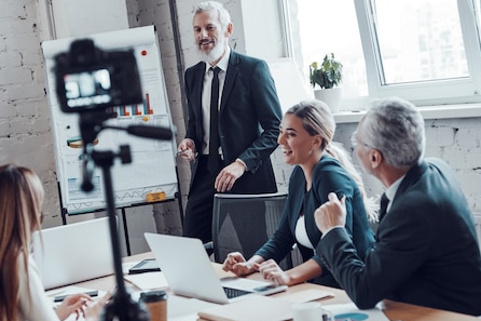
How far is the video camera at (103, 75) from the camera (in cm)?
145.2
